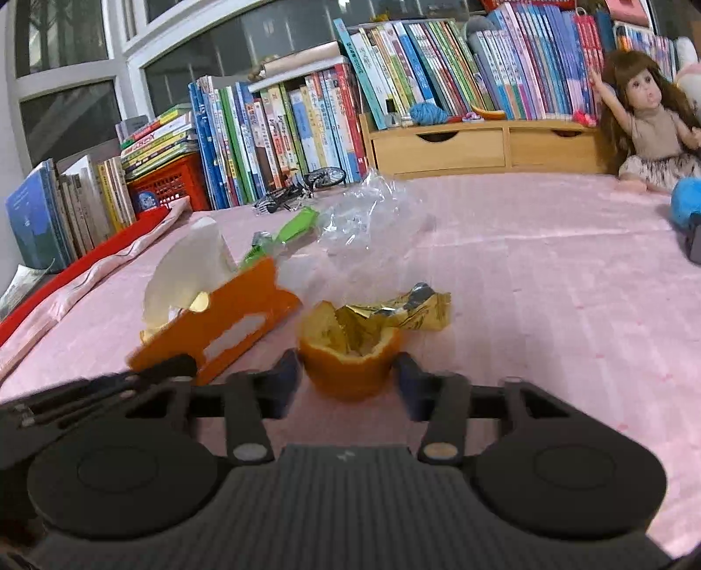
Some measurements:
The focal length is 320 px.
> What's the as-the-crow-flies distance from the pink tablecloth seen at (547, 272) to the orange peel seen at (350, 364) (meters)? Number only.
0.185
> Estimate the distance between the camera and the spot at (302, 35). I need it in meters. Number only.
0.710
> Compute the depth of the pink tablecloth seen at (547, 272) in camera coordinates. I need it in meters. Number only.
0.222
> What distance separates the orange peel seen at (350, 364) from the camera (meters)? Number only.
0.133
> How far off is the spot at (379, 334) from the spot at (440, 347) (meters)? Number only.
0.050
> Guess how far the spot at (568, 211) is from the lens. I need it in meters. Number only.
0.307
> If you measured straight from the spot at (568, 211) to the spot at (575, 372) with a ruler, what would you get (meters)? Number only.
0.249
